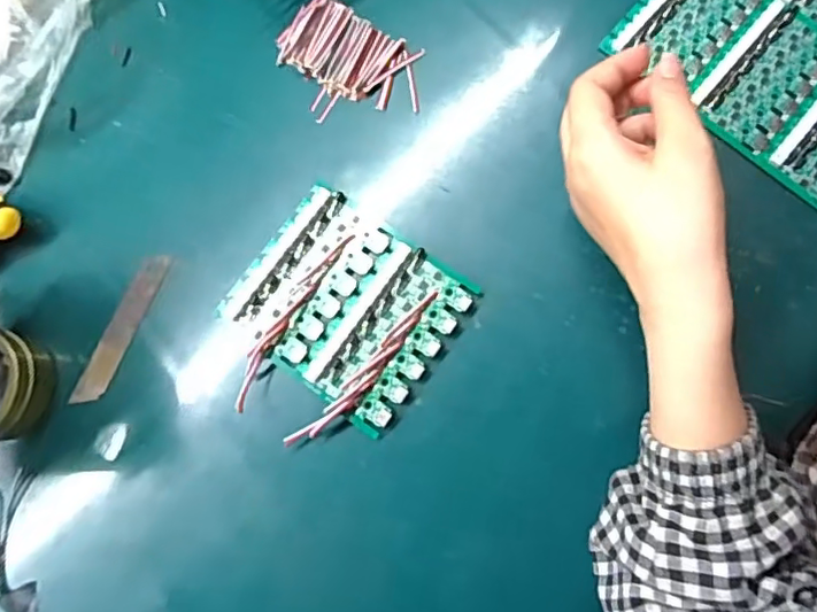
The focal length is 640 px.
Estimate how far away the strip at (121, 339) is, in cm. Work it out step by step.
Edge pixels: (160, 255), (83, 403)
Real span ≈ 10.4 cm
Span in pixels = √((160 − 83)² + (403 − 255)²) = 167 px
Distance = focal length × real span / span in pixels = 640 × 10.4 / 167 = 39.9 cm
